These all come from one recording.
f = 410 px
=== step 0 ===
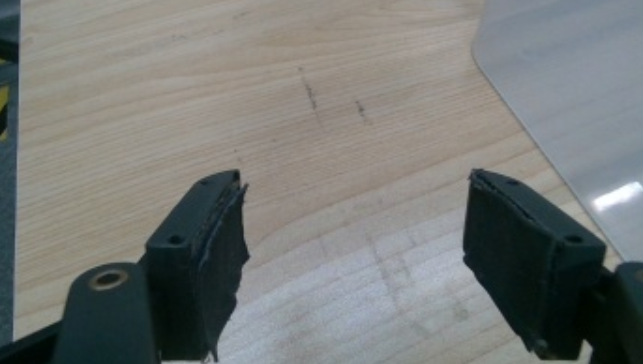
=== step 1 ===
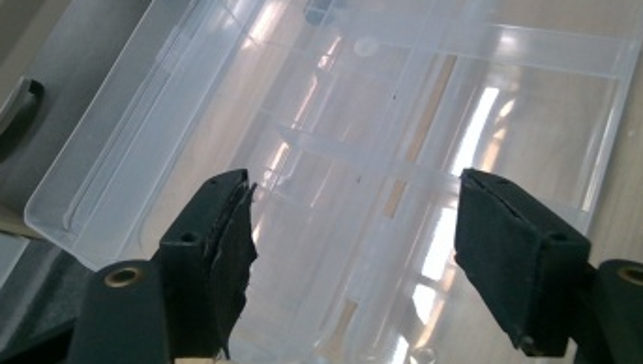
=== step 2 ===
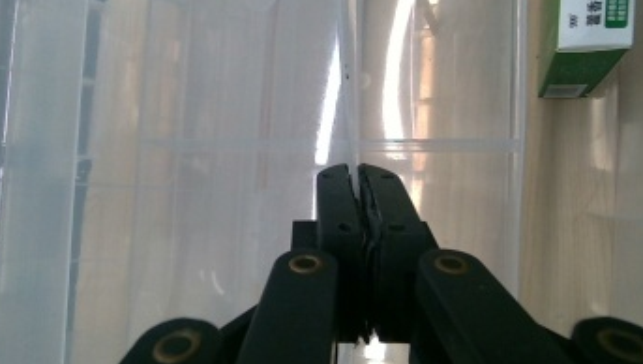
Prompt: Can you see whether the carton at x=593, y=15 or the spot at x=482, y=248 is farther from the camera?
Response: The spot at x=482, y=248 is farther.

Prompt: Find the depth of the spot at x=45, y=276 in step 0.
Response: It's 17.1 centimetres away.

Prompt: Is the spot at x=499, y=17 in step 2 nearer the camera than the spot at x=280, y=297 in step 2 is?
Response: nope

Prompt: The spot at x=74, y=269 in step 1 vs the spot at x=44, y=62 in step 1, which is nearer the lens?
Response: I'd say the spot at x=74, y=269 in step 1.

